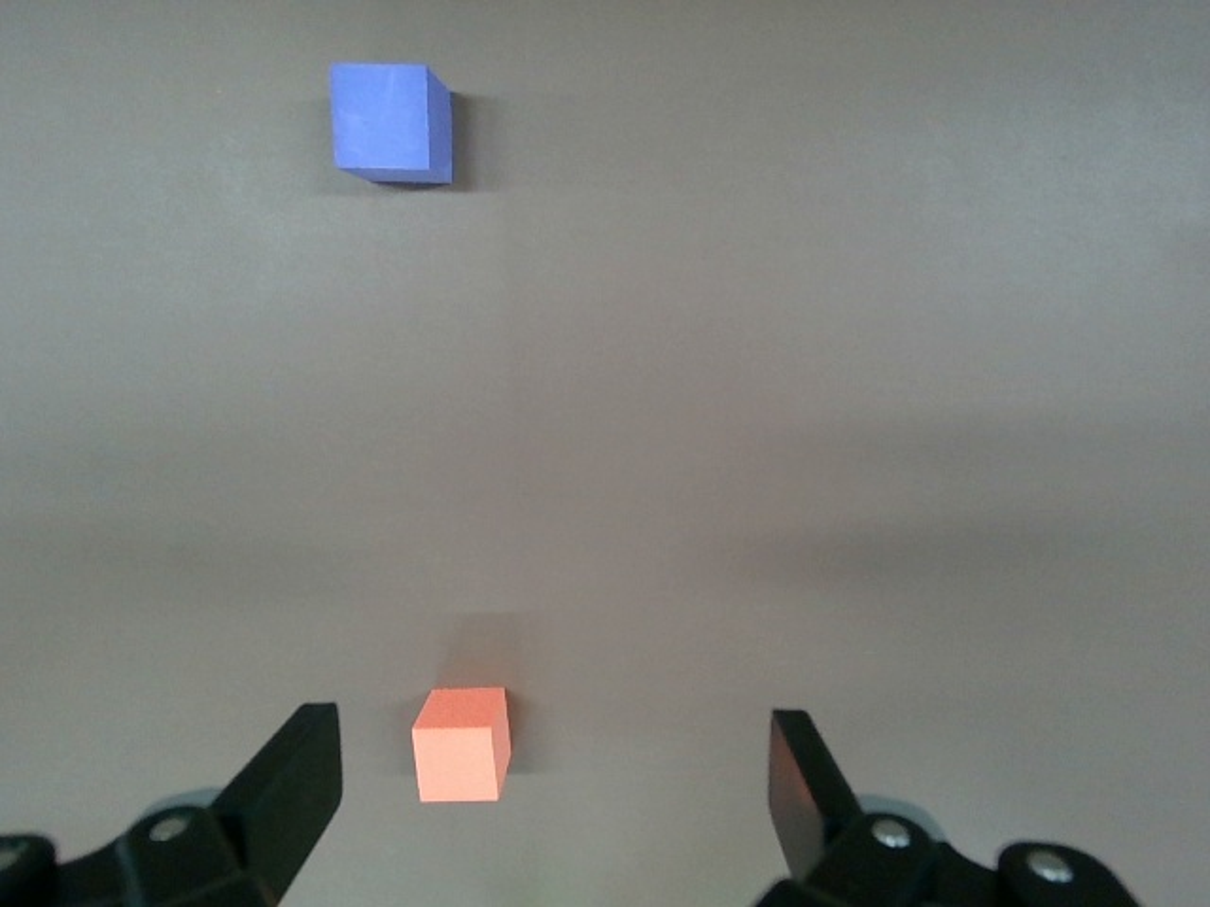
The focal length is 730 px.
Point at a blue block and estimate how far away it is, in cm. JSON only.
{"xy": [392, 118], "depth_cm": 44.7}
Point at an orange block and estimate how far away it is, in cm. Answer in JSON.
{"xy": [460, 732], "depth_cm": 54.3}
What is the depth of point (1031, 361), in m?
0.530
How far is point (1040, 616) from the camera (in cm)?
57.4
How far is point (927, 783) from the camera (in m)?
0.609
